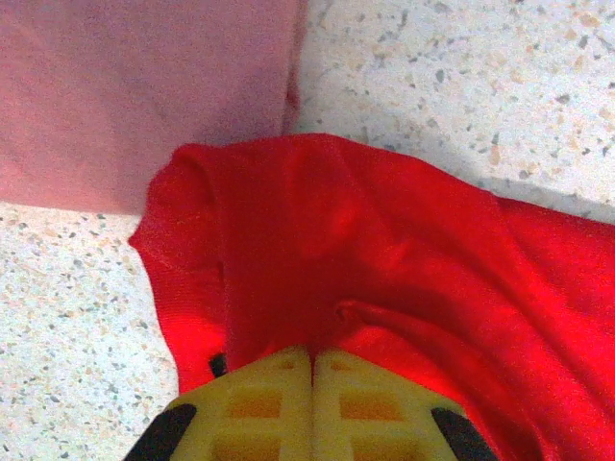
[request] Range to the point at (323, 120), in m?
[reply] roughly 0.12 meters
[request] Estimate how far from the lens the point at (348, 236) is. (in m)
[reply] roughly 0.12 meters
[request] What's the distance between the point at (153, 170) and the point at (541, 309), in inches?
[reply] roughly 5 inches
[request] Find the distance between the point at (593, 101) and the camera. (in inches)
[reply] roughly 4 inches
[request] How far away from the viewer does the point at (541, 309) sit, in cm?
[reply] roughly 12 centimeters
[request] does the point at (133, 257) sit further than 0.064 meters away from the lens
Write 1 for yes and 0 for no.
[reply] 1
